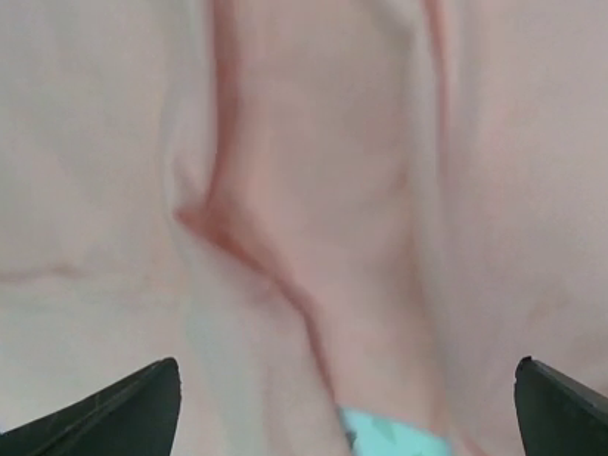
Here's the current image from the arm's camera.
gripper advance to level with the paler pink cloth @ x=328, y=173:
10.0 centimetres
